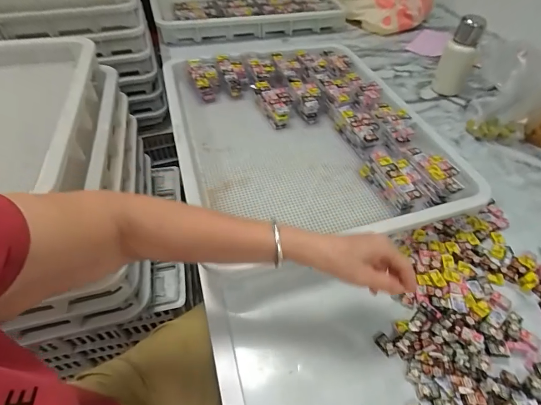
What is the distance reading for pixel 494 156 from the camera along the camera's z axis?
0.682 meters

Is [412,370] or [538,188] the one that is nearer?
[412,370]

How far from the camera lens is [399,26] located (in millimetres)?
1134

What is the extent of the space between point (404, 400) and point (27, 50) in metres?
0.897

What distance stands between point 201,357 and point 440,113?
76.9cm

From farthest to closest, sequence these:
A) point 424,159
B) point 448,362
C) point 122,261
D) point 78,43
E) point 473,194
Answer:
1. point 78,43
2. point 424,159
3. point 473,194
4. point 448,362
5. point 122,261

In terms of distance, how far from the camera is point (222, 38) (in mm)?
1020

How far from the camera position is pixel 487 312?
0.437 m

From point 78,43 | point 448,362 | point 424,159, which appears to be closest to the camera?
point 448,362

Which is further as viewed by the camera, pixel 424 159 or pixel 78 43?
pixel 78 43

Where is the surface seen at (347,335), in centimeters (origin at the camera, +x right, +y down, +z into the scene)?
(10.3, 17.8, 43.2)

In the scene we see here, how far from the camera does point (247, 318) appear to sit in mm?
449

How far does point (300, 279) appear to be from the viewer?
49.0 cm

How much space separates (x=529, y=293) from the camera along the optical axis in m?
0.465

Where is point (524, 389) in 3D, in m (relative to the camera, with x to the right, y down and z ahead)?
(0.308, 0.227, 0.379)

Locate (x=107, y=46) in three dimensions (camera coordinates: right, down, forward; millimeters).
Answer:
(-419, -403, 883)

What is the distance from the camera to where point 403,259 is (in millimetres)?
364

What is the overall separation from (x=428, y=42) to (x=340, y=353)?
1014mm

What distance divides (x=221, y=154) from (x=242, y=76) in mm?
222

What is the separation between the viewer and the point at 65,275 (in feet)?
0.969

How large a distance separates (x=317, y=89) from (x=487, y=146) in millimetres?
399

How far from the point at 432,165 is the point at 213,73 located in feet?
1.689

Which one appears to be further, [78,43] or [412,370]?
[78,43]
